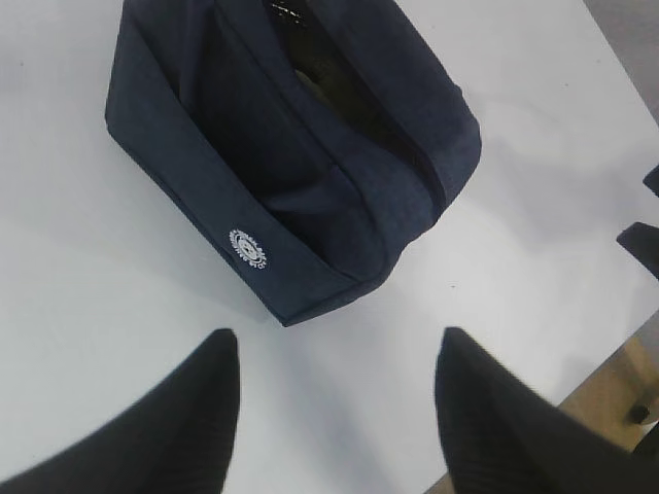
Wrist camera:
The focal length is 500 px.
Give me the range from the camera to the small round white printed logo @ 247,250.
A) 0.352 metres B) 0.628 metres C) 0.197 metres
A)
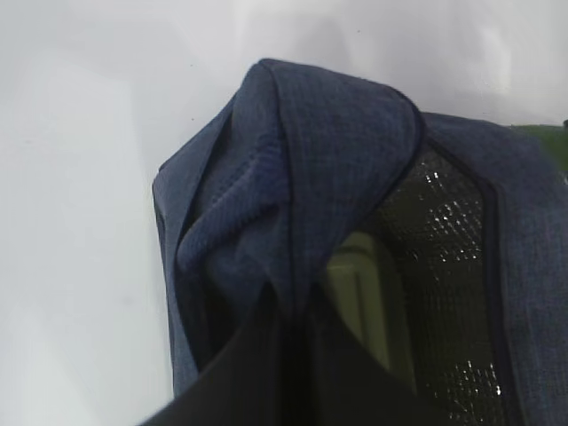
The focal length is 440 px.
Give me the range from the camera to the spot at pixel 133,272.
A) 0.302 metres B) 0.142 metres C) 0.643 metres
A)
